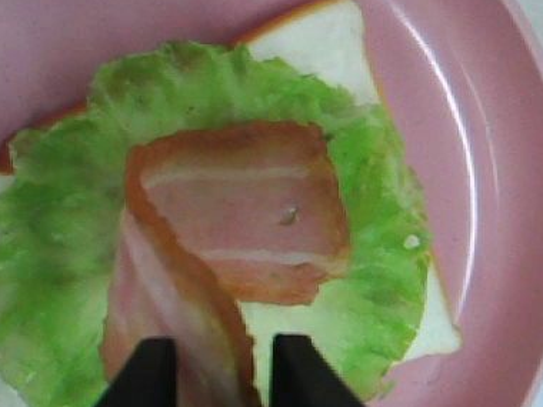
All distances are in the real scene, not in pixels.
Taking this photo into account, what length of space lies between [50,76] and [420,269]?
0.367 ft

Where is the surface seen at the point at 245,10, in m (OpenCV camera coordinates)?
(-0.007, -0.053, 0.193)

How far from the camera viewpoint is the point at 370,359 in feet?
0.653

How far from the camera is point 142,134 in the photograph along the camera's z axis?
16.5 cm

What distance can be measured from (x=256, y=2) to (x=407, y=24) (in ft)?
0.144

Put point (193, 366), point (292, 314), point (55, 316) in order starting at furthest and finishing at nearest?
point (292, 314) → point (55, 316) → point (193, 366)

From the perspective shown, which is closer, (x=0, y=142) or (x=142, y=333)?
(x=142, y=333)

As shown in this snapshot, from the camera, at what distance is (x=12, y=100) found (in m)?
0.178

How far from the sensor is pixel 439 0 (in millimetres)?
197

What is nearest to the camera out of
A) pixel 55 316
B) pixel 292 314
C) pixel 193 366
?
pixel 193 366

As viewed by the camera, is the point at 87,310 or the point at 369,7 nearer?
the point at 87,310

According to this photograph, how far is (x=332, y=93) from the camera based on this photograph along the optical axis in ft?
0.597

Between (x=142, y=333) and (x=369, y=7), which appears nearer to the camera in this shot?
(x=142, y=333)

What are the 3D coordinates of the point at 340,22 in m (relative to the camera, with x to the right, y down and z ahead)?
(0.018, -0.047, 0.186)

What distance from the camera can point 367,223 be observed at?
0.190 m

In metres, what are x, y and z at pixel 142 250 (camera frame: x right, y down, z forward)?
(-0.022, 0.008, 0.120)

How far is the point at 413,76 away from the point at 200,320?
0.123 metres

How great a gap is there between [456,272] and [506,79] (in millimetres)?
61

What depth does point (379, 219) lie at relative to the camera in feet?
0.623

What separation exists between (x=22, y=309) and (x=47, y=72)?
0.061 meters

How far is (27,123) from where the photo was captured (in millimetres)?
180

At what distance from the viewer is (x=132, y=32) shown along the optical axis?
185 mm
